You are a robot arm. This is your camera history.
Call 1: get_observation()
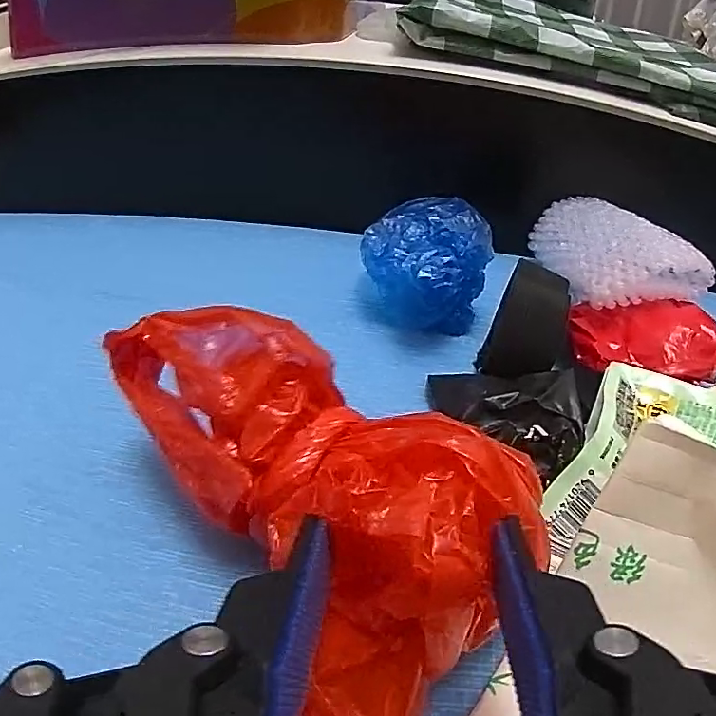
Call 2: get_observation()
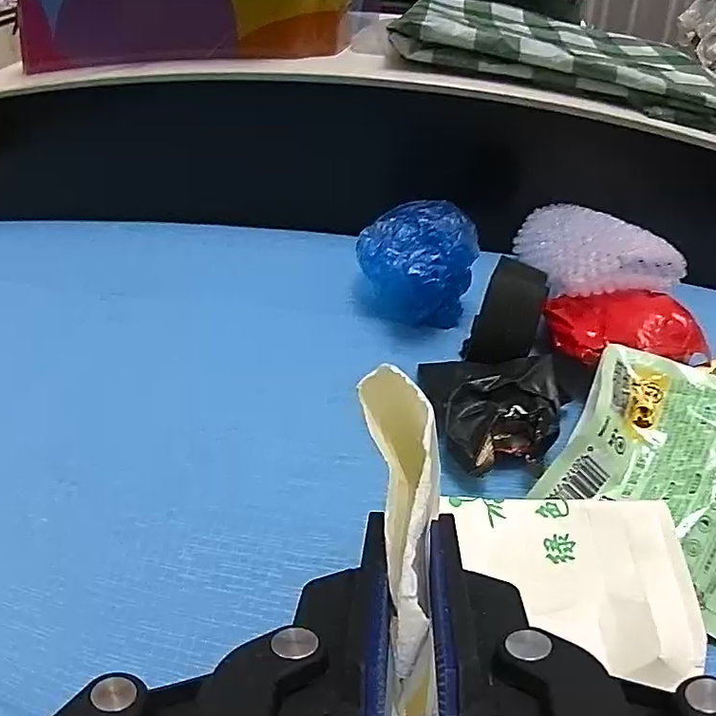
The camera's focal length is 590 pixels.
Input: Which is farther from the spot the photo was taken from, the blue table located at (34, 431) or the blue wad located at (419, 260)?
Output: It's the blue wad.
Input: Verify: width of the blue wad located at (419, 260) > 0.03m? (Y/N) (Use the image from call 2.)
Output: Y
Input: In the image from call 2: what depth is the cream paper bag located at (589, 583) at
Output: Maybe 0.165m.
